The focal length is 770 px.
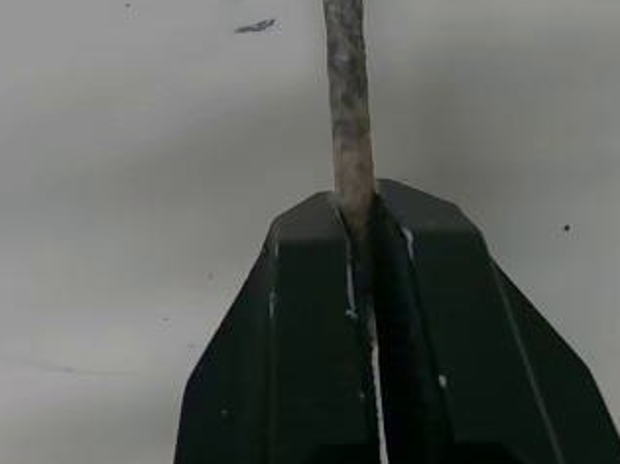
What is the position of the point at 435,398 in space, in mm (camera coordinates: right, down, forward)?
(10, 14, 65)

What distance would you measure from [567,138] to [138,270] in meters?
0.068

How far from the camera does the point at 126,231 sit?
0.117 m

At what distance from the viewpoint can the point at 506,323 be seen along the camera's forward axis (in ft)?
0.232

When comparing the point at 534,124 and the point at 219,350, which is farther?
the point at 534,124

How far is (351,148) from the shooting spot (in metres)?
0.098

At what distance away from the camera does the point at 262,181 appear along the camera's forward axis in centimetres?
11.6

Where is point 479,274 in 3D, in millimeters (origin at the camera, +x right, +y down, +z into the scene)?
(16, 4, 75)

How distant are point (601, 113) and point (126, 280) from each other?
7.6cm

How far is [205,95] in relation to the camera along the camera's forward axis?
0.381 ft

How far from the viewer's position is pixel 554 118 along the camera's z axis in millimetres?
117

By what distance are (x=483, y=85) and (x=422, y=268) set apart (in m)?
0.051

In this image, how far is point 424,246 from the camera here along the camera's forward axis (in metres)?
0.077

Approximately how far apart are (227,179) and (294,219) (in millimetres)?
33

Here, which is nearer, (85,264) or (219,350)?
(219,350)

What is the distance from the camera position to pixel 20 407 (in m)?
0.118

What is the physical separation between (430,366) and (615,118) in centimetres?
6.8

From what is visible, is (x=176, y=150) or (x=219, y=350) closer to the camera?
(x=219, y=350)

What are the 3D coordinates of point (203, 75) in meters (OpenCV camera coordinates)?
(-0.016, -0.024, 0.116)

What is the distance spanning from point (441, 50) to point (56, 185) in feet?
0.205

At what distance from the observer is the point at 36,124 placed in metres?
0.117
